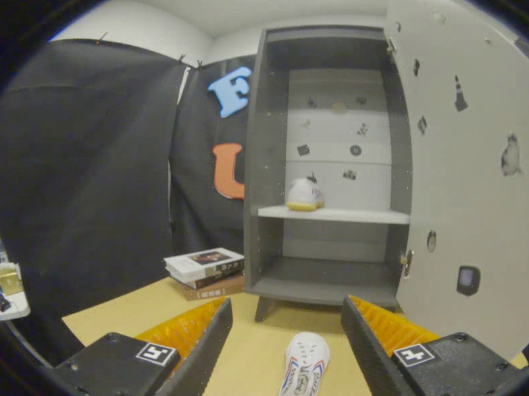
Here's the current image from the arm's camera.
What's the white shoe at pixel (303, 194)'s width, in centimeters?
8.0
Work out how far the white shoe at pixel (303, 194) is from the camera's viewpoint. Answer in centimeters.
45.5
